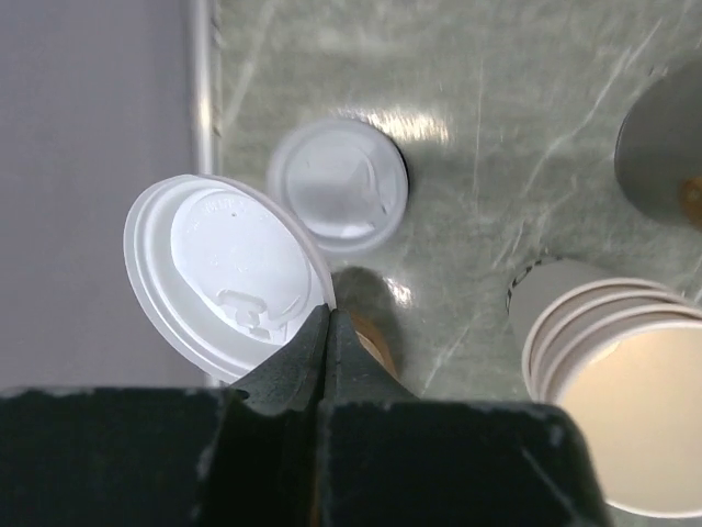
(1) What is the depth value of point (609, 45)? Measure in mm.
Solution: 274 mm.
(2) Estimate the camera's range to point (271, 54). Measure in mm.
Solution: The depth is 305 mm.
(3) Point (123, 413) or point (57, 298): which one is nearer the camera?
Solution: The closer one is point (123, 413).
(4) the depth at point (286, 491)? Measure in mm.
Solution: 61 mm or so.
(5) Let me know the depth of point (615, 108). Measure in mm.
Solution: It's roughly 283 mm from the lens.
